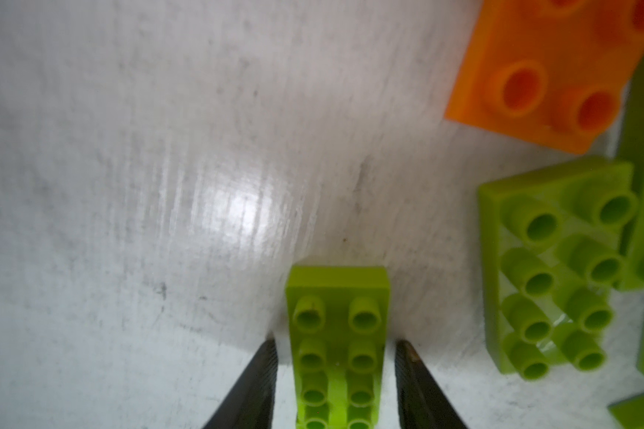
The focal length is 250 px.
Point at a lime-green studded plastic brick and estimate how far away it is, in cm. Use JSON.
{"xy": [554, 215], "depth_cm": 6.2}
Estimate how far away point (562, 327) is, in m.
0.079
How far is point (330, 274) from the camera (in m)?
0.078
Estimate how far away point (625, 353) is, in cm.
10.2
